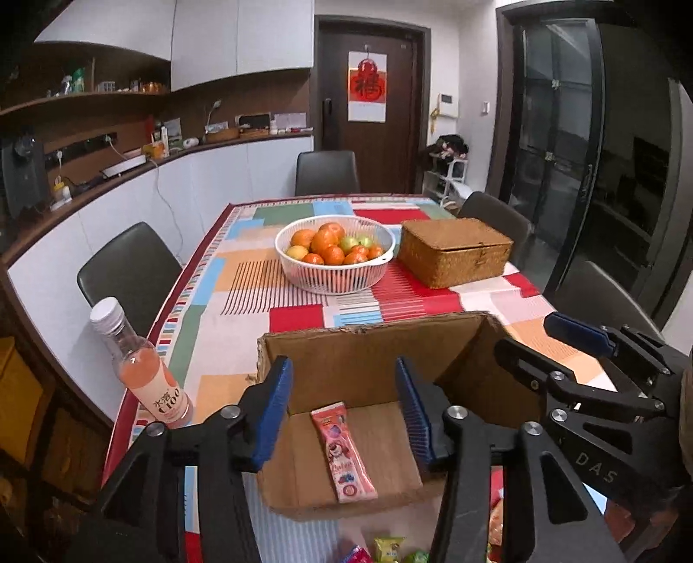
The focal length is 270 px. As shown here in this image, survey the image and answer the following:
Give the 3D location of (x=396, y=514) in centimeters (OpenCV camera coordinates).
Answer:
(5.7, 23.7, 21.1)

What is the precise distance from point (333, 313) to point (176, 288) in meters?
0.377

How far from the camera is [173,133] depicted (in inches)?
60.79

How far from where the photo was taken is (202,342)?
16.11 inches

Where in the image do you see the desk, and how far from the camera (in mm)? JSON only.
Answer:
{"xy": [243, 299], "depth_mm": 507}

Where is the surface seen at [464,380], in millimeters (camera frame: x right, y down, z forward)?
(152, 108, 297)

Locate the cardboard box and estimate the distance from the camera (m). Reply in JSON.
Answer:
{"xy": [368, 359], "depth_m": 0.257}

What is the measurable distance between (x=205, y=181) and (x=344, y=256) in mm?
1650

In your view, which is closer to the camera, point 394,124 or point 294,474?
point 294,474

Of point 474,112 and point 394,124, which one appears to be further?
point 394,124

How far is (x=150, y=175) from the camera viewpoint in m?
1.018

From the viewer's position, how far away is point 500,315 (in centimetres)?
47.1

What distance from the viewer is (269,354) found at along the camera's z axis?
0.228m

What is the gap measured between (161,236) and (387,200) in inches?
46.81

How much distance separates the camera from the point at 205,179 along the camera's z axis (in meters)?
1.622

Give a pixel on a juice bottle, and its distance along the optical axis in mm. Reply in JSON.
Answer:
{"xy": [143, 367], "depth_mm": 223}

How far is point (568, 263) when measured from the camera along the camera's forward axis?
111.7cm

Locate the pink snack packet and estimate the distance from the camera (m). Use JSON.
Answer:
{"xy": [344, 455], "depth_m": 0.262}

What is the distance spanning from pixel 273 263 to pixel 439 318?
0.470m

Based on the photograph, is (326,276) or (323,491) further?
(326,276)

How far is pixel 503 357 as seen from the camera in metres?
0.129
